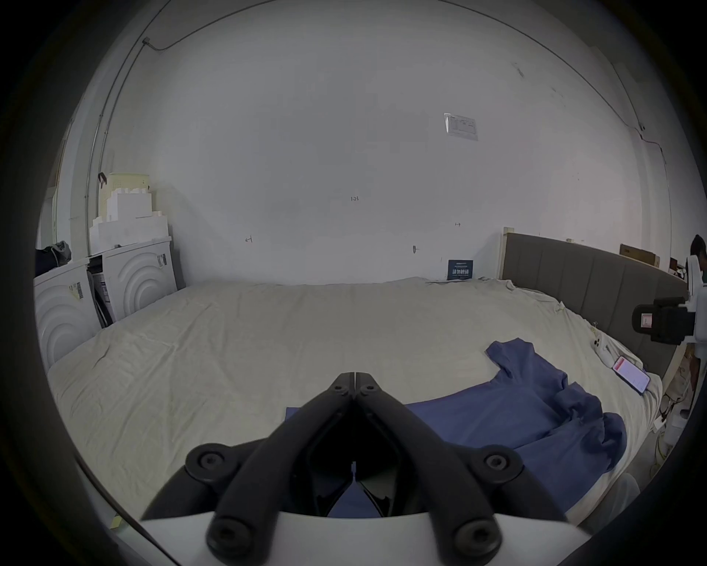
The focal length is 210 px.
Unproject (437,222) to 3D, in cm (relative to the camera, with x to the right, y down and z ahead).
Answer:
(48.2, -35.5, 111.6)

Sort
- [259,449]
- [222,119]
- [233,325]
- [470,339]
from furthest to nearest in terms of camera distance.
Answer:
[222,119] > [233,325] > [470,339] > [259,449]

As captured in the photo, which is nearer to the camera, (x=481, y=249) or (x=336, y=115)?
(x=336, y=115)

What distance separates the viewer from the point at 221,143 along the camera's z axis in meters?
0.960

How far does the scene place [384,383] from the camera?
1.320 ft

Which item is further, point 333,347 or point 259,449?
point 333,347

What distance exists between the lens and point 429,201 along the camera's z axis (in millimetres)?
1082

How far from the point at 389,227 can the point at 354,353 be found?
81.6 cm

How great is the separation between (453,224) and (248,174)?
49.37 inches

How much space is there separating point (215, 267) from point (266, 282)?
1.294 feet

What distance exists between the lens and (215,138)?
94.5 cm

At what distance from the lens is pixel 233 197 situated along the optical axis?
1069 mm

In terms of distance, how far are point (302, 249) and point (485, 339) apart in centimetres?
100.0

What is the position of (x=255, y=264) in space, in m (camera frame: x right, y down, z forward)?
(-0.606, -0.116, 1.185)

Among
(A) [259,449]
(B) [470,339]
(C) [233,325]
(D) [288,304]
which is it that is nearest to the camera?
(A) [259,449]

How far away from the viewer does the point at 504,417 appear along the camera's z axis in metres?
0.270

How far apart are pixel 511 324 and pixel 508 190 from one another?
1.010 meters

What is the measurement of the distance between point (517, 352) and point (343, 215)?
3.324ft

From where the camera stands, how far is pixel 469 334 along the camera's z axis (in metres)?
0.554

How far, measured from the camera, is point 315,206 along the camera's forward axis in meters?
1.095

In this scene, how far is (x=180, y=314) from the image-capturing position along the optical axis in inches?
26.72

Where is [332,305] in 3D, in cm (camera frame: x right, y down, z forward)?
(-8.5, 8.5, 81.3)
